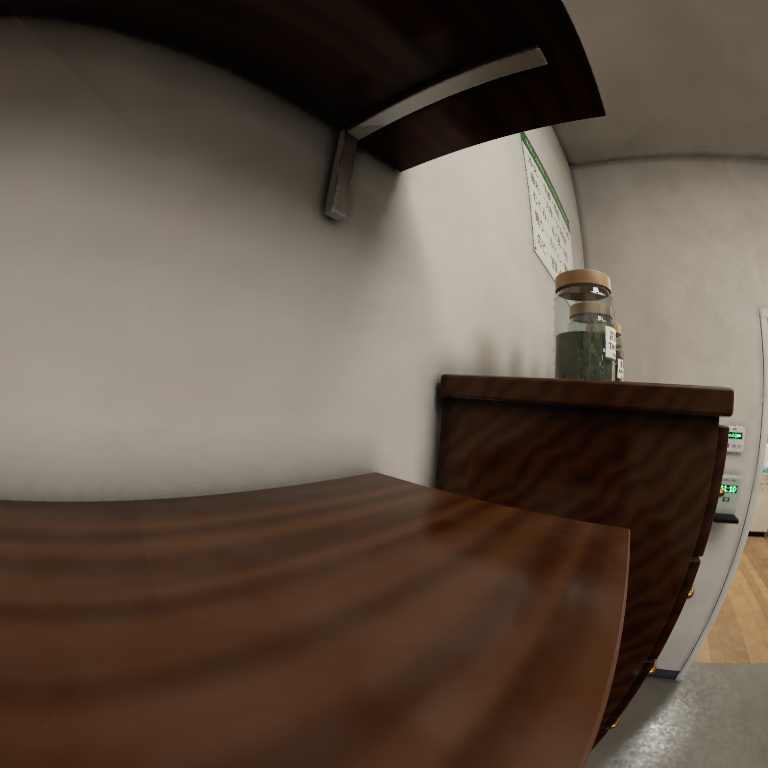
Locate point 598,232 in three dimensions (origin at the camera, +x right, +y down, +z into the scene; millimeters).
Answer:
(1185, -837, 1417)

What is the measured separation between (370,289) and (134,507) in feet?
0.80

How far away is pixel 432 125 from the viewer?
0.735 ft

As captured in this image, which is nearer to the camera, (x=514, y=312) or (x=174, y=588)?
(x=174, y=588)

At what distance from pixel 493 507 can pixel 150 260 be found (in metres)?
0.27

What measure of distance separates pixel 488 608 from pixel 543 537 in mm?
80

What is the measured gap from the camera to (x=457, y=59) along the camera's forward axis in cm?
14.6

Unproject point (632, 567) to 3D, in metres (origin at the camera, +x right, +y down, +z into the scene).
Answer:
(0.232, 0.171, 0.211)

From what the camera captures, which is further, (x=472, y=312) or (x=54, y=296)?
(x=472, y=312)

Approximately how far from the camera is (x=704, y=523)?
0.18m

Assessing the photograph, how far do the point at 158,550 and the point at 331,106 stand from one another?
324 mm

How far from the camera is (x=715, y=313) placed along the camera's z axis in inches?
39.09

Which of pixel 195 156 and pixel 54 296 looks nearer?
pixel 54 296

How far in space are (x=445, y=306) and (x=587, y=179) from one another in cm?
191.5

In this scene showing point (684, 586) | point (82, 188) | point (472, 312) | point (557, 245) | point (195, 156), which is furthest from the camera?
point (557, 245)

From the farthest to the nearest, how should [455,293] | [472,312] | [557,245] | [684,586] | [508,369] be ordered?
[557,245], [508,369], [472,312], [455,293], [684,586]

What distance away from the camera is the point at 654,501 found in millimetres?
210

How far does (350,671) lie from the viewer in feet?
0.21

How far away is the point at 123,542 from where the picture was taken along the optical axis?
98mm

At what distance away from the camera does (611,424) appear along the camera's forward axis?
9.72 inches

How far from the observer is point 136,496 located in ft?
0.48

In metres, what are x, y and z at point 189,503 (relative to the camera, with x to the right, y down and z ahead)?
(-0.112, 0.069, 0.158)

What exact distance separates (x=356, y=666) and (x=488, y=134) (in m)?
0.35
